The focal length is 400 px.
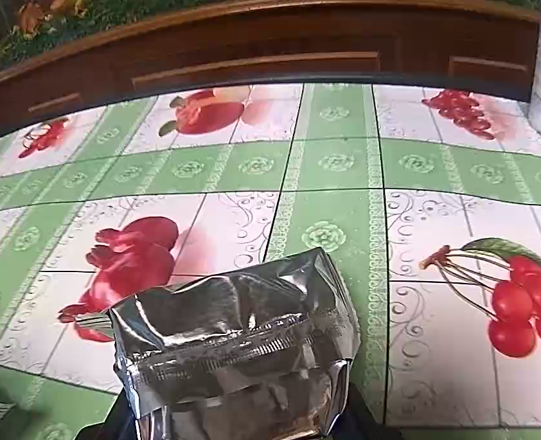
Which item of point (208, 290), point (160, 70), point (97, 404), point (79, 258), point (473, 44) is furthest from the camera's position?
point (160, 70)

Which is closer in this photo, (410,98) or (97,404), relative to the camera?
(97,404)

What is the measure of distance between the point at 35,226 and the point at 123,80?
3.012 feet

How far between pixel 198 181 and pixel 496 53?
962 millimetres

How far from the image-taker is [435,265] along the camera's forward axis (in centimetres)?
17.5

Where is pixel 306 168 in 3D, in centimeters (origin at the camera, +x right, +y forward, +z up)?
(2.3, 24.8, 3.2)

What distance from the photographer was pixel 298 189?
233 mm

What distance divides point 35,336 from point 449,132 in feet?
0.979

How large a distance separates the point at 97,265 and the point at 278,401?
0.152 m

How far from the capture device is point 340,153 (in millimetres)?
256

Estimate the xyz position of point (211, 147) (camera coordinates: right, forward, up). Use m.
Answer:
(-0.043, 0.287, 0.054)

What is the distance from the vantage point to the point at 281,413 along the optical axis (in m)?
0.094

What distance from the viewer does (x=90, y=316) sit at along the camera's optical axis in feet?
0.588

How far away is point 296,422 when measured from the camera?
93mm

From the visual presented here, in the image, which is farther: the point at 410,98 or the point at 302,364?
the point at 410,98

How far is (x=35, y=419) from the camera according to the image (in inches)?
5.39

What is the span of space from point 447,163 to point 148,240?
0.625ft

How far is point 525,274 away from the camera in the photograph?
0.165 m

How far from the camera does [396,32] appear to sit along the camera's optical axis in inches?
34.37

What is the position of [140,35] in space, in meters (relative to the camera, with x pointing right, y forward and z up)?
(-0.331, 0.944, 0.508)

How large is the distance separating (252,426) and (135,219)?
0.566 feet

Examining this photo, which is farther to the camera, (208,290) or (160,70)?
(160,70)

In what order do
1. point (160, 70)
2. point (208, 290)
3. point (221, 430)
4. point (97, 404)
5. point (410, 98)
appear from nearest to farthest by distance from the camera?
1. point (221, 430)
2. point (208, 290)
3. point (97, 404)
4. point (410, 98)
5. point (160, 70)
